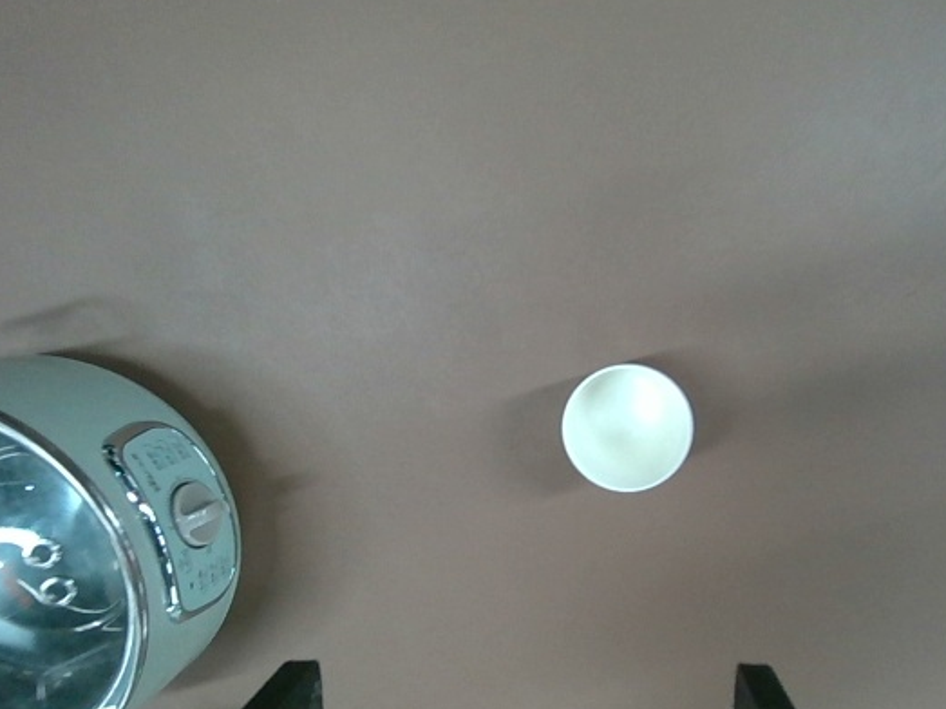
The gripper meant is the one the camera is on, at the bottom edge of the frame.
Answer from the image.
TCP to the white cup at pixel <628, 420> along tool axis = 0.331 metres
tool-frame up/down offset to the white cup at pixel <628, 420> = 0.045 metres up
the white cup at pixel <628, 420> left or right of hand = right
